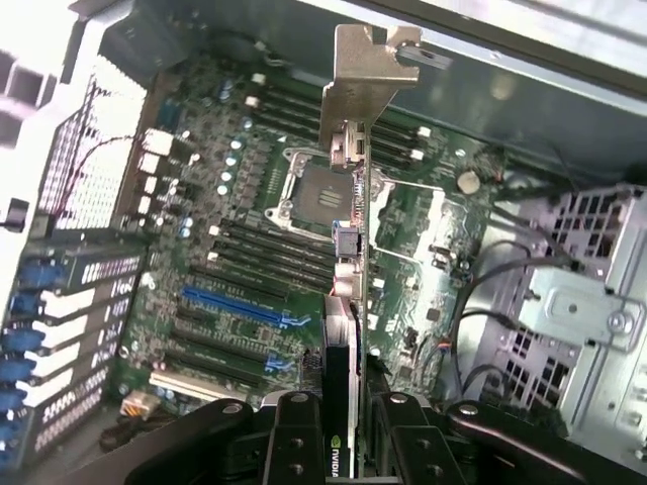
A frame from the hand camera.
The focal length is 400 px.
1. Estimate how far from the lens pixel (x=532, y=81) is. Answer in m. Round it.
0.21 meters
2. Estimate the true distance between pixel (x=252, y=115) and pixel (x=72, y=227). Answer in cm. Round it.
17 centimeters
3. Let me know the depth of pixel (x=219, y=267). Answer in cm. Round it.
36 centimeters
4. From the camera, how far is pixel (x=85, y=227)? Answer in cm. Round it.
28 centimeters
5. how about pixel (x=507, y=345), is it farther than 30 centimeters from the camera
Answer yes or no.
yes
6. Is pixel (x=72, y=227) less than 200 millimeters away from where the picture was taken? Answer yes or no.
no
